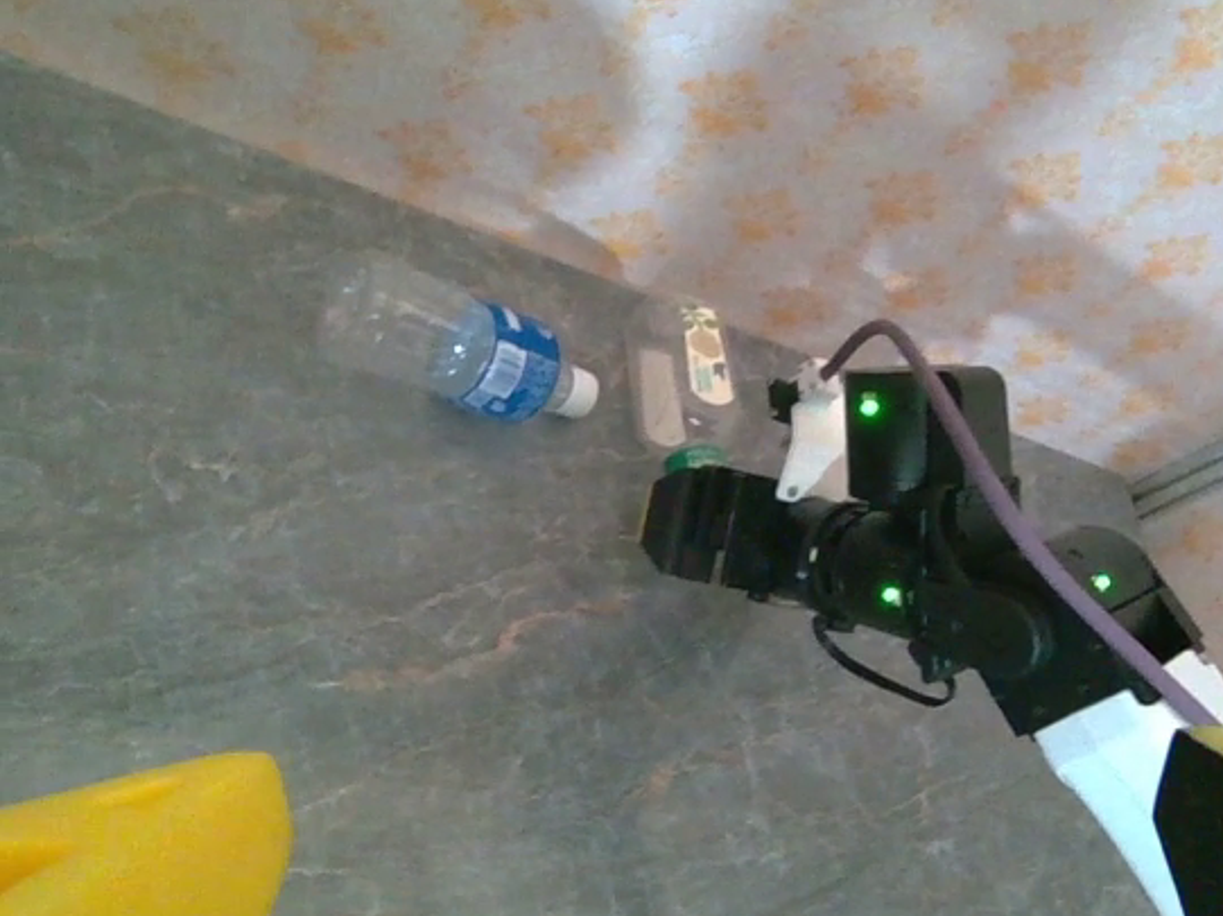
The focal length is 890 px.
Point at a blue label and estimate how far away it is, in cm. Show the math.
Location: (516, 385)
Edges: (498, 417), (526, 316)
Size in pixels = sqrt((526 - 498)^2 + (417 - 316)^2) = 105 px
Physical size: about 5.8 cm
Distance = focal length * physical size / size in pixels = 890 * 5.8 / 105 = 49.2 cm
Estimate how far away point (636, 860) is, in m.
0.454
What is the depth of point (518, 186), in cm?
58.1
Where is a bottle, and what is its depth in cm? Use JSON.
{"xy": [399, 324], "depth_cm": 45.1}
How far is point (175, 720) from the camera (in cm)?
37.4
